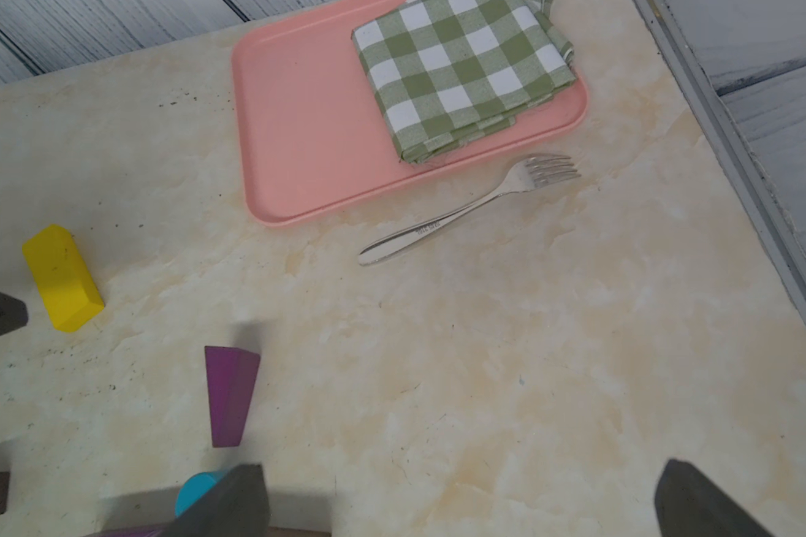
Operator: Along the gripper's axis, how far is the fork ahead of the jaws? Tell me briefly.
Robot: Estimated 26.3 centimetres.
Operator: Relative to the gripper, how far over to the left or right is the fork? Tell me briefly.
Robot: Roughly 6.2 centimetres to the right for the fork.
